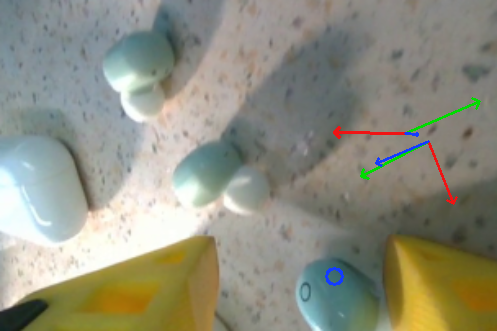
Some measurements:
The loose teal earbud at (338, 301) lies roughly 13 millimetres from the fingertips.
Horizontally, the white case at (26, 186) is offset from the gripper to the left.
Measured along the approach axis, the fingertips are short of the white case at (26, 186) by 50 millimetres.
